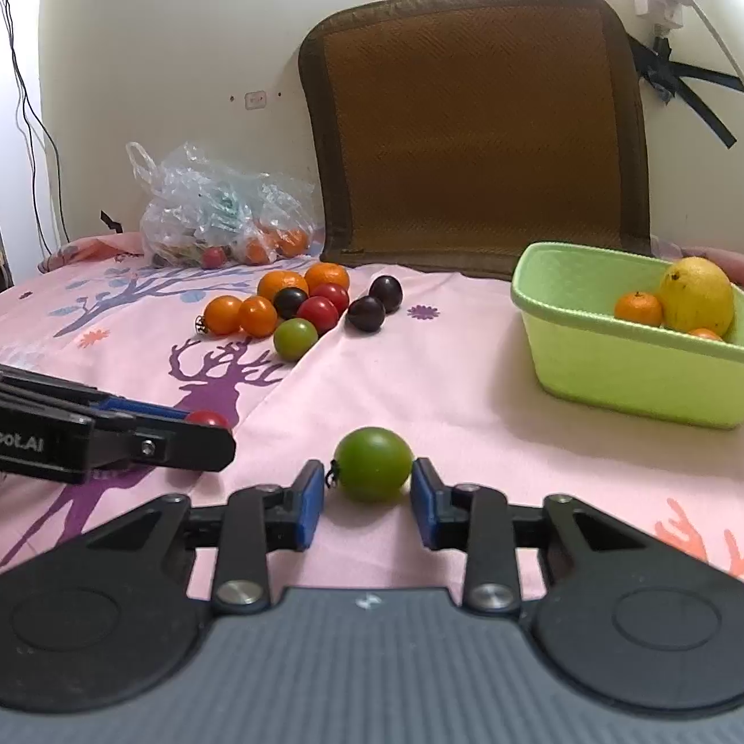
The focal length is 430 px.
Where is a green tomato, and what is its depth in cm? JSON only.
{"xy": [374, 462], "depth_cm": 13.9}
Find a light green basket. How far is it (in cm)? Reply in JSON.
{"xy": [634, 385], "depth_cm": 17.5}
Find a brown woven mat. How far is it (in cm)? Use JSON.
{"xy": [477, 131], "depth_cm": 39.0}
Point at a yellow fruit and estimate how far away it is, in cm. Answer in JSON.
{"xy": [696, 297], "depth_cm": 21.2}
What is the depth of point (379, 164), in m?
0.45
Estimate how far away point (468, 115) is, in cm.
38.5
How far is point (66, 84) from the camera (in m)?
0.54
